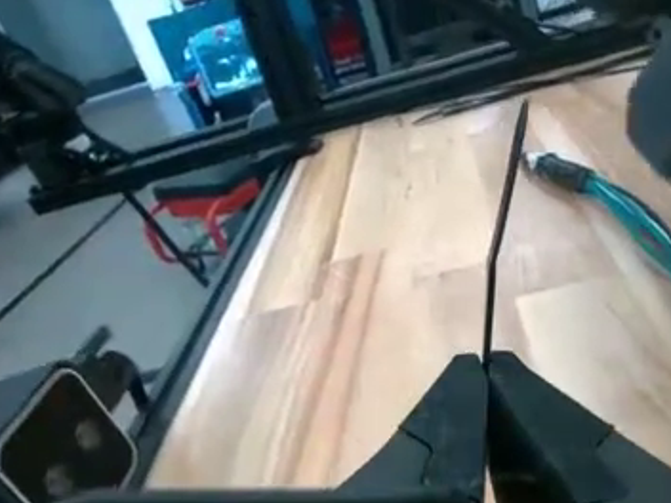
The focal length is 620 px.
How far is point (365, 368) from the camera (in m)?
0.236
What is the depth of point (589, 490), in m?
0.060
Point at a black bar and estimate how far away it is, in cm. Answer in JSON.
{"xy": [288, 69], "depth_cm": 53.5}
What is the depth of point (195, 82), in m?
2.359
